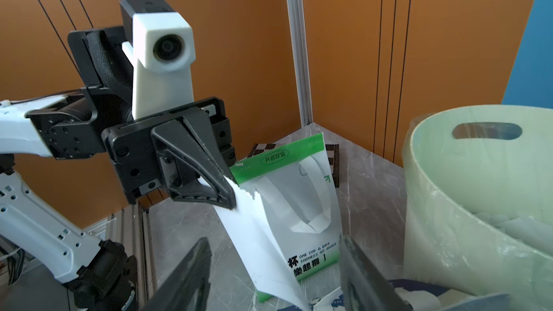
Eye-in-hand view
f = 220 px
Q1. Please estimate how far the receipt at pixel [260, 237] lies ahead of the gripper tips along its pointing axis.
[a] 3.4cm
[b] 1.6cm
A1. [a] 3.4cm

Q2. For alignment with the receipt at pixel [260, 237], would you move the gripper left or right?
[a] right
[b] left
A2. [b] left

